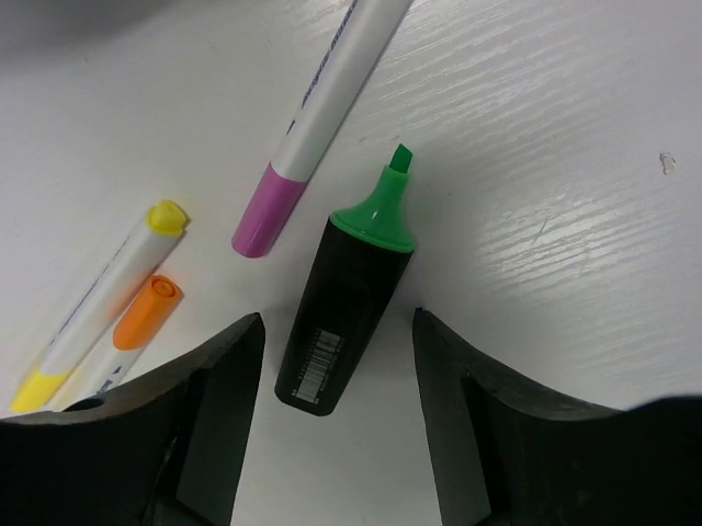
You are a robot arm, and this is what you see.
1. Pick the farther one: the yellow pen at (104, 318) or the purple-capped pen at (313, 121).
the yellow pen
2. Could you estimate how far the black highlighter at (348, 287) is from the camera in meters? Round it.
0.13 meters
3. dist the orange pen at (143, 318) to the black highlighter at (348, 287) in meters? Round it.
0.08 meters
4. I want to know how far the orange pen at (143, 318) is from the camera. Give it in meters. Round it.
0.15 meters
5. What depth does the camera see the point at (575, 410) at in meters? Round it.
0.06 meters
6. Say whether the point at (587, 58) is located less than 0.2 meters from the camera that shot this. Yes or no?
yes
